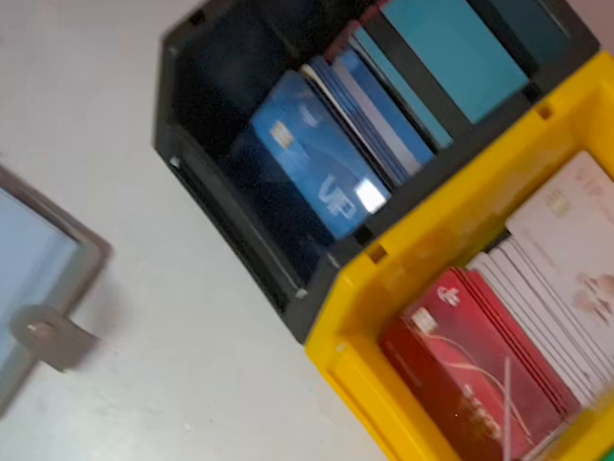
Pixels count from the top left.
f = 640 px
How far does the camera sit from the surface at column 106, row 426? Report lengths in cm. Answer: 37.4 centimeters
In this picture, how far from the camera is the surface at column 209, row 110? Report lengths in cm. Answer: 34.5 centimeters
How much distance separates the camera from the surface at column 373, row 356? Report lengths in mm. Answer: 305 millimeters
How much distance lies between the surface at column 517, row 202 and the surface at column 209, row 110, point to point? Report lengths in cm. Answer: 15.1 centimeters
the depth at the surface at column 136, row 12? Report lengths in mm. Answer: 420 millimeters
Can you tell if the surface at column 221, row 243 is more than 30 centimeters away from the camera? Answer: yes
